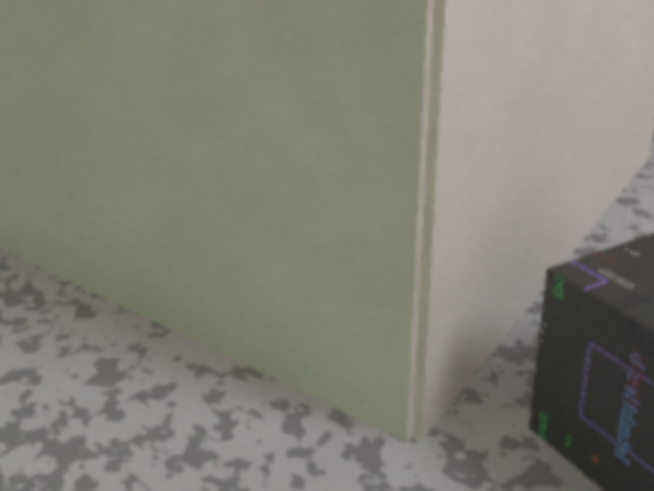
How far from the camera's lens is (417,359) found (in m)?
0.304

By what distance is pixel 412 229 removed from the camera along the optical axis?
27.7 cm

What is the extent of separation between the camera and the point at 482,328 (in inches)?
13.62

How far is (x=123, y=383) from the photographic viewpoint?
0.335 m

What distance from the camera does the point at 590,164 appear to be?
423mm

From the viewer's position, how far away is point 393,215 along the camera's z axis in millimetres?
278

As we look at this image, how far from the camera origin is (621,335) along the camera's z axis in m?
0.277
